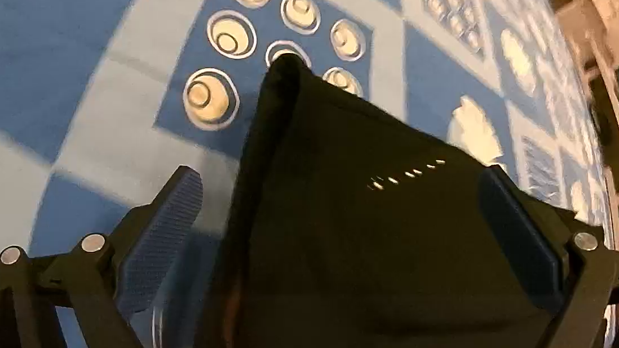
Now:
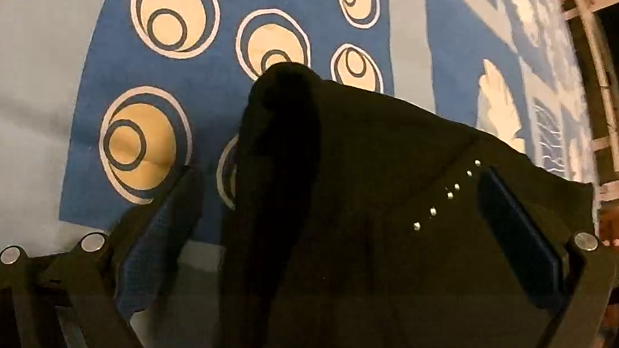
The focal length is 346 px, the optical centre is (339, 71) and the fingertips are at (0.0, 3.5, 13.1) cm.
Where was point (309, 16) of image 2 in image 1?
[311, 48]
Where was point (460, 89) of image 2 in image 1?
[433, 113]
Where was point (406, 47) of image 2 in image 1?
[383, 76]
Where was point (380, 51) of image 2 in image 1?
[361, 76]
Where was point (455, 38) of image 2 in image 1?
[432, 76]
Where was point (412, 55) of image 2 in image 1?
[388, 83]
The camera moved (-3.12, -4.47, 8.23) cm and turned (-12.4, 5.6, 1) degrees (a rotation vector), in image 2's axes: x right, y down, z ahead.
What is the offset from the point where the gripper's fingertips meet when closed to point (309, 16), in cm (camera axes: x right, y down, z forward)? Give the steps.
Match in image 1: (311, 48)
Lens distortion: small
With the camera's turn undone = (311, 48) rotated by (12.4, -5.6, -1) degrees = (274, -30)
Shift in y = -30 - 16 = -46 px
Pixels from centre = -30 - 71 = -101 px
Depth = (focal length * move down - pixels from centre * move ahead) / shift = (346 * (-4.47) - (-101) * 8.23) / (-46) = (-1546.62 - (-831.23)) / (-46) = -715.39 / (-46) = 15.6 cm
Right of the camera = (x - centre x) * depth / focal length = (309 - 339) * 15.6 / 346 = -1.4 cm
Down from the camera = (y - centre y) * depth / focal length = (16 - 71) * 15.6 / 346 = -2.5 cm
Offset = (right, down, depth) - fingertips = (-1.4, -2.5, 15.6) - (0.0, 3.5, 13.1) = (-1.4, -6.0, 2.5) cm
Between the fingers? no
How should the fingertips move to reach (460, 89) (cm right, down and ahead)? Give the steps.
Match in image 1: (433, 113)
Lens distortion: small
With the camera's turn undone = (433, 113) rotated by (12.4, -5.6, -1) degrees = (397, 36)
Shift in x = 397 - 460 = -63 px
Pixels from centre = 397 - 339 = 58 px
Depth = (focal length * move right - pixels from centre * move ahead) / shift = (346 * (-3.12) - 58 * 8.23) / (-63) = (-1079.52 - 477.34) / (-63) = -1556.86 / (-63) = 24.7 cm
Right of the camera: about 9.0 cm
Down from the camera: about 1.4 cm
Offset = (right, down, depth) - fingertips = (9.0, 1.4, 24.7) - (0.0, 3.5, 13.1) = (9.0, -2.1, 11.6) cm
Between the fingers? no
